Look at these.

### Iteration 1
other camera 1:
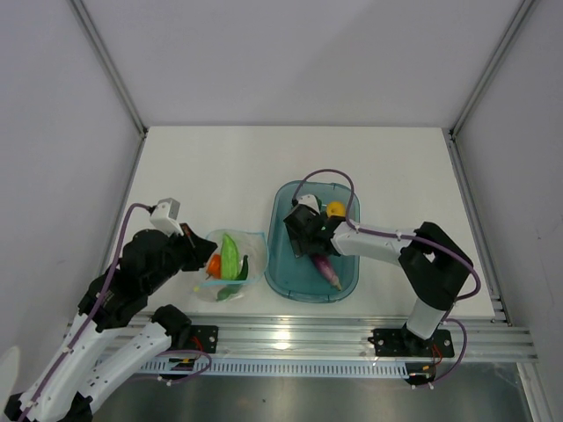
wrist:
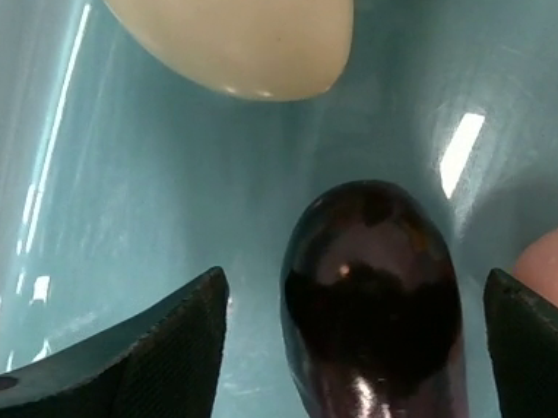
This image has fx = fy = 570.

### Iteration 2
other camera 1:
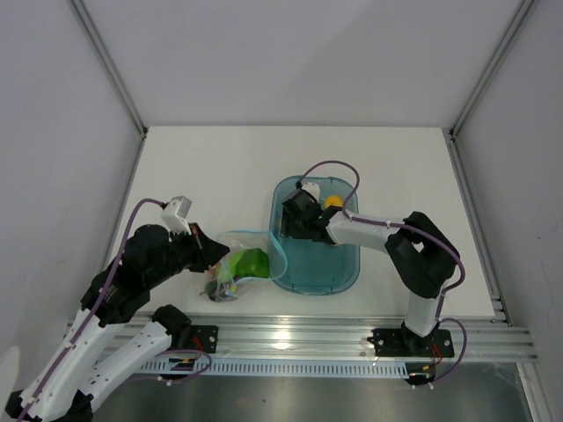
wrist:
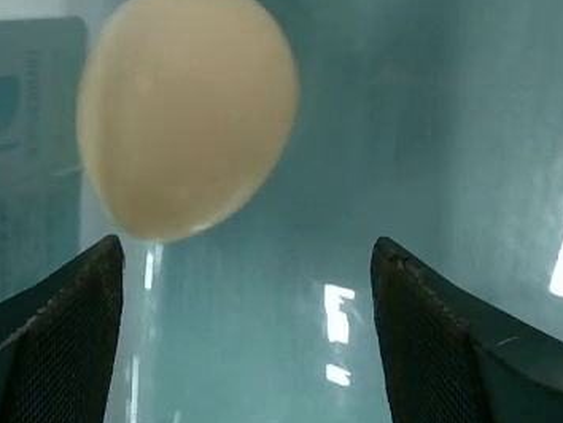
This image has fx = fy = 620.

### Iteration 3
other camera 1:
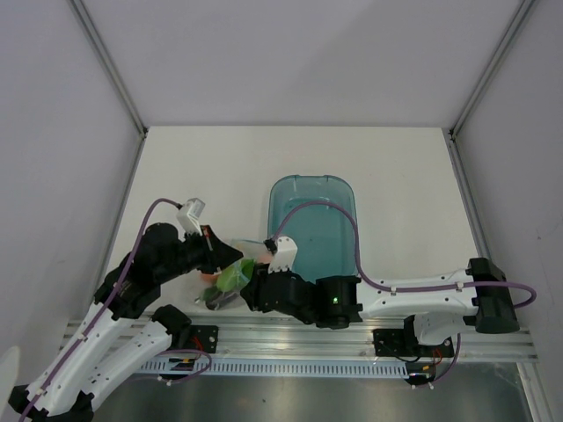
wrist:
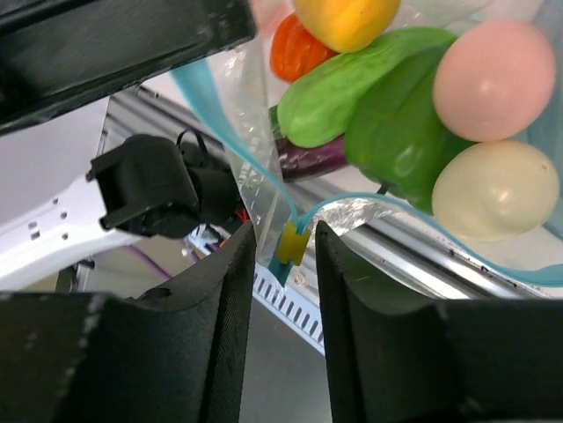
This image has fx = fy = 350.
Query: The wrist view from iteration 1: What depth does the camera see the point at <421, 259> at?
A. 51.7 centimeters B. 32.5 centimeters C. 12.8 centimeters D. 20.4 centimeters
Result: C
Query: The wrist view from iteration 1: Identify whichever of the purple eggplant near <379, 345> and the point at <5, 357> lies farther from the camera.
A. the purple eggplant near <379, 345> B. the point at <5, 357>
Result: B
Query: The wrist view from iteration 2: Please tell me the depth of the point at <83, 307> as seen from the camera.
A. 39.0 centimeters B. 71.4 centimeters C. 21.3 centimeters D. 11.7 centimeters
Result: D
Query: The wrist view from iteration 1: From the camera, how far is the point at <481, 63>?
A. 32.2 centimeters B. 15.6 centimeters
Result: B
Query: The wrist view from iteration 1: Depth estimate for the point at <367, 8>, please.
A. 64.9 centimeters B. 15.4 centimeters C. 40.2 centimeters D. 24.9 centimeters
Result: B
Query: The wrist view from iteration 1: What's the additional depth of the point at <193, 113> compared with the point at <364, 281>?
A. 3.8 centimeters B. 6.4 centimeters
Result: A
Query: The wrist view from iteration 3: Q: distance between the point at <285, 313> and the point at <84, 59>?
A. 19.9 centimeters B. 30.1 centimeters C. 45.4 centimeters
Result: B
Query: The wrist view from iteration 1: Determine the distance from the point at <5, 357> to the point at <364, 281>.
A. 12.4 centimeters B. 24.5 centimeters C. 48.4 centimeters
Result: A
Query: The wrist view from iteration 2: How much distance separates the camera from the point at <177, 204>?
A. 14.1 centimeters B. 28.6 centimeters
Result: A
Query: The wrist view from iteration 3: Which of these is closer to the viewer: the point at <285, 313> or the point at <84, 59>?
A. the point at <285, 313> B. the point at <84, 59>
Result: B
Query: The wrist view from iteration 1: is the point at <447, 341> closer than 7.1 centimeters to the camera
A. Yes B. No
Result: B
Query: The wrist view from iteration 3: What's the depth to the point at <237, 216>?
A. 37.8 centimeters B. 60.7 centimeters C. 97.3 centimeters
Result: A
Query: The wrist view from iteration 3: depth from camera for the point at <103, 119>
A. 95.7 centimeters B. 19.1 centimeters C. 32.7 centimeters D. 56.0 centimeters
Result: D
